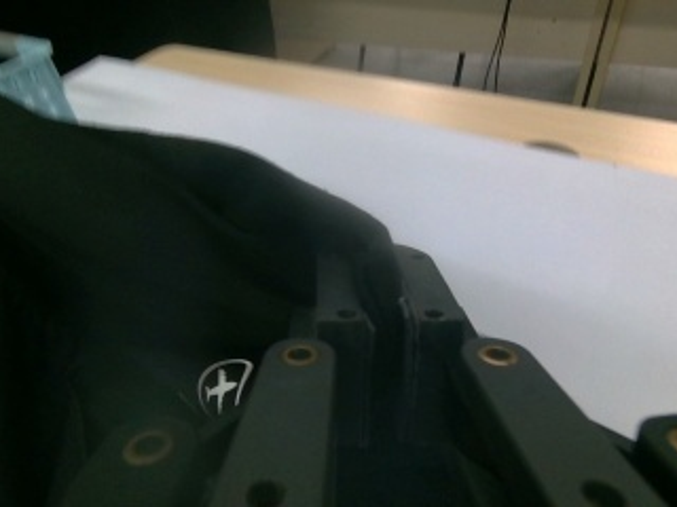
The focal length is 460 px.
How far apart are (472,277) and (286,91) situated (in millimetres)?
327

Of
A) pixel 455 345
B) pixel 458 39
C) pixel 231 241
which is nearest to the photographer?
pixel 455 345

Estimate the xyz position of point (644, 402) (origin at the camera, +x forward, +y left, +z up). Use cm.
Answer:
(19.7, -13.0, -6.3)

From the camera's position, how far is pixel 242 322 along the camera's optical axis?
15.8 centimetres

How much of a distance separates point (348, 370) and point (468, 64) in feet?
5.235

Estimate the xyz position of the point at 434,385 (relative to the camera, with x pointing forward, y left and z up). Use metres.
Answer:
(0.082, -0.017, -0.023)

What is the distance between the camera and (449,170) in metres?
0.327

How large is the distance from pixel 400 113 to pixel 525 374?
396mm

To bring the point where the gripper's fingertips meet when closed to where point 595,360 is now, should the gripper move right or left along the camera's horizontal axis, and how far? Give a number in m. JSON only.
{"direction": "right", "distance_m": 0.111}

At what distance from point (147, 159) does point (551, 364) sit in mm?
195

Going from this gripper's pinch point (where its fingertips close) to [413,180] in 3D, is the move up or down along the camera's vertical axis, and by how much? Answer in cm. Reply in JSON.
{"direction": "up", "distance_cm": 5.7}

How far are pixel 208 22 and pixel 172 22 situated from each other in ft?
0.363

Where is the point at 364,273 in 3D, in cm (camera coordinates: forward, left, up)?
(10.6, -0.6, -0.5)

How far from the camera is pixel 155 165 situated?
168 millimetres

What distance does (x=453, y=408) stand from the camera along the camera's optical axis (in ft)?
0.246

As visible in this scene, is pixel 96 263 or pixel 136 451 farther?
pixel 96 263

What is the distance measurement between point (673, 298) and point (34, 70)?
1.553ft

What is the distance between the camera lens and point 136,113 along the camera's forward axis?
45.5cm

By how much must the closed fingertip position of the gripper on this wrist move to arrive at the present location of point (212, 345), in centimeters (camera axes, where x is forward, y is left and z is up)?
(4.7, 5.1, -2.6)

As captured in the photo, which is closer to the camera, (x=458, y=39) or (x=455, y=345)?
(x=455, y=345)

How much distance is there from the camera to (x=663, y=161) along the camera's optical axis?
1.108ft

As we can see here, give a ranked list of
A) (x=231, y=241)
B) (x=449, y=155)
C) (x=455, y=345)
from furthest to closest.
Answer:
(x=449, y=155) > (x=231, y=241) > (x=455, y=345)

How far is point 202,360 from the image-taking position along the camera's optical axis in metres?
0.159

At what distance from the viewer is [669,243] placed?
25.5cm

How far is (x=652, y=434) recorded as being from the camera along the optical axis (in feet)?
0.182

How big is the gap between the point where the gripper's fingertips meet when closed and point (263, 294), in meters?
0.057

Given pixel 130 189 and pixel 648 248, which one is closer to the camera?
pixel 130 189
